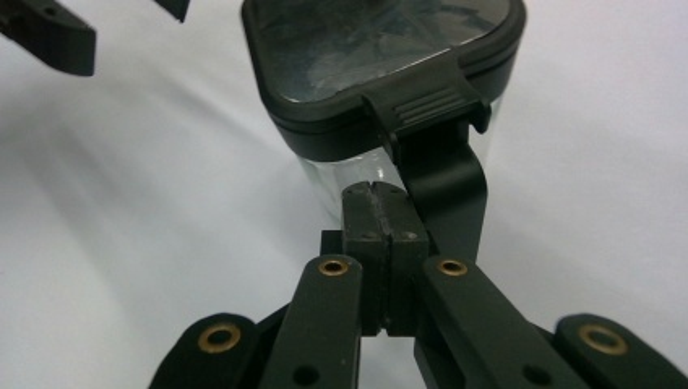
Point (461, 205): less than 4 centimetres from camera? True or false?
False

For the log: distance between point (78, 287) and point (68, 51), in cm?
12.2 centimetres

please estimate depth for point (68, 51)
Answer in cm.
12.4 centimetres

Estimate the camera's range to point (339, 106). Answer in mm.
103 millimetres

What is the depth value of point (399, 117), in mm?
87 millimetres

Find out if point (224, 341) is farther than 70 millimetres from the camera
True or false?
False

